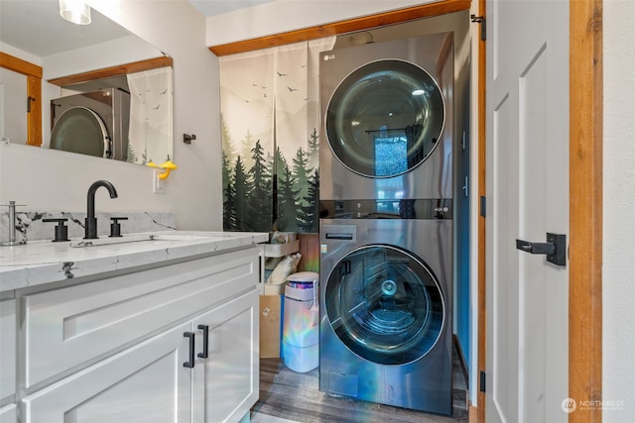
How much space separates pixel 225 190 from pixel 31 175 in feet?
3.82

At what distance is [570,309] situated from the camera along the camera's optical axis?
0.57m

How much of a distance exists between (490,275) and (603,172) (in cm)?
80

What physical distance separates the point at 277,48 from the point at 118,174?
1.38 m

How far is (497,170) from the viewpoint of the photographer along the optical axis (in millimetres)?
1117

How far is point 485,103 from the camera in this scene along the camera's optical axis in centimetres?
128

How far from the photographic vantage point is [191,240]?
4.06ft

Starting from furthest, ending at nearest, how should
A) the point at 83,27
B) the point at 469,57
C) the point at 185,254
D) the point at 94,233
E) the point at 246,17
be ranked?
the point at 246,17
the point at 469,57
the point at 83,27
the point at 94,233
the point at 185,254

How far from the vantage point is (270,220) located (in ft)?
6.81

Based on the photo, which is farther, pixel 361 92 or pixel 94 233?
pixel 361 92

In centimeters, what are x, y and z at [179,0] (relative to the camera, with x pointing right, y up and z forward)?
(-90, 138, 186)

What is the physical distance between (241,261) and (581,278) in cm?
113

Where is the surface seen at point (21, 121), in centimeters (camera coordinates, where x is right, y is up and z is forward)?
(-116, 35, 111)

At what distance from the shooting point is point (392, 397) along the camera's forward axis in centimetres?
152

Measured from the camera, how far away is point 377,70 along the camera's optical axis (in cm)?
154

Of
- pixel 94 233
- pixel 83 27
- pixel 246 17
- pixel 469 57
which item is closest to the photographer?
pixel 94 233

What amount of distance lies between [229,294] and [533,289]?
1066 millimetres

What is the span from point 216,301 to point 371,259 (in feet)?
2.68

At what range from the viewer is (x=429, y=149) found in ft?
4.75

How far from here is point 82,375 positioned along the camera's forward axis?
67 centimetres

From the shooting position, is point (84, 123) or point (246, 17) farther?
point (246, 17)

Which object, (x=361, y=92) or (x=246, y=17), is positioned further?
(x=246, y=17)

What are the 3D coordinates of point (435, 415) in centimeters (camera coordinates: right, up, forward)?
(62, -108, 151)
